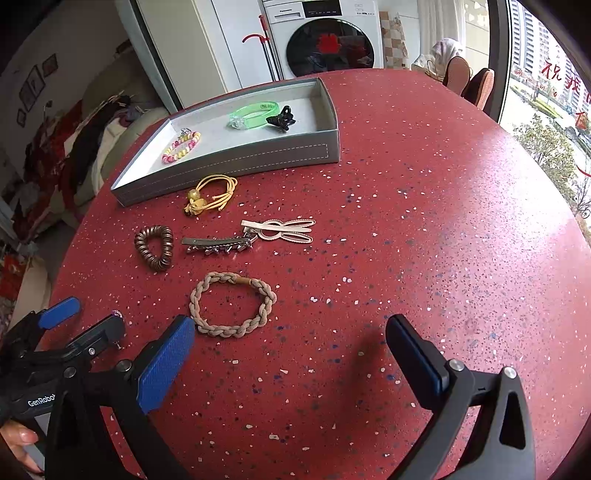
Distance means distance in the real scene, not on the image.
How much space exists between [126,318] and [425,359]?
0.705 feet

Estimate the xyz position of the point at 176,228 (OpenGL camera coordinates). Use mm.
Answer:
(-110, 23, -201)

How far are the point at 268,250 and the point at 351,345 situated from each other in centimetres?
8.7

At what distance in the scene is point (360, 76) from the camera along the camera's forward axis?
1.201 feet

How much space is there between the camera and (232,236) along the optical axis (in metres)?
0.178

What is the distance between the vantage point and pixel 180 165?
0.659ft

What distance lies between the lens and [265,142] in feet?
0.602

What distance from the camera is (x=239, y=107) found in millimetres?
330

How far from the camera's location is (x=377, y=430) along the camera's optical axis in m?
0.086

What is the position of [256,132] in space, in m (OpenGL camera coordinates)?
(-0.043, 0.154, -0.262)

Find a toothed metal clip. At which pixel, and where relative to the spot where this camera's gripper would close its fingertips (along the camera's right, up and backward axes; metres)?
[218,244], offset (-0.055, 0.042, -0.038)

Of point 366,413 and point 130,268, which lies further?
point 130,268

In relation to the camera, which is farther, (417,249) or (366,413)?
(417,249)

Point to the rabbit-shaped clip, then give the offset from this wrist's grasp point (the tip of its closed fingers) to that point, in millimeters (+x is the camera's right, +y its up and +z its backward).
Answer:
[284, 231], offset (-4, 52, -39)

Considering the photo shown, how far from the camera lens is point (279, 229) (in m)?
0.168

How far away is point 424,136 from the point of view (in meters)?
0.208

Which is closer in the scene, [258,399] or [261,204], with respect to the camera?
[258,399]

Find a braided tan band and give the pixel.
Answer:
(233,309)

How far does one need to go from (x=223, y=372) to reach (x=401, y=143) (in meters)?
0.265

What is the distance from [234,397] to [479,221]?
0.720 ft
